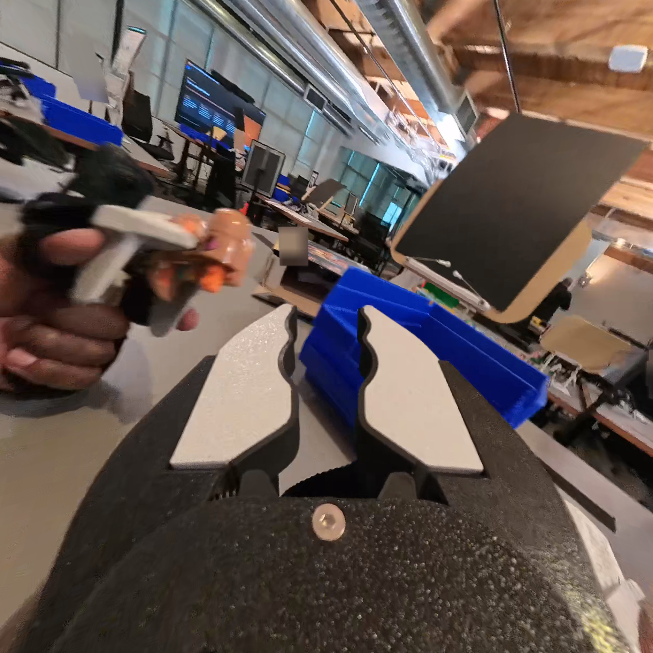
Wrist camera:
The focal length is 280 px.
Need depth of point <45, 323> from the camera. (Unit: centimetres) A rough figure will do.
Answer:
18 cm
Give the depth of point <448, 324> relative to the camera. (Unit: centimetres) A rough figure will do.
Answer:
50 cm
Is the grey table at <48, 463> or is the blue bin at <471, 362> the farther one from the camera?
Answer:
the blue bin
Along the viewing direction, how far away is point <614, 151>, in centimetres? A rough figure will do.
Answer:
55 cm
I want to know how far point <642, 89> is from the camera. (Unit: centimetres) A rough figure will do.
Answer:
306 cm
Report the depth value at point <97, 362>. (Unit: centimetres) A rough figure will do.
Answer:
19 cm
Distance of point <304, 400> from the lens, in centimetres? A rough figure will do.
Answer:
33 cm
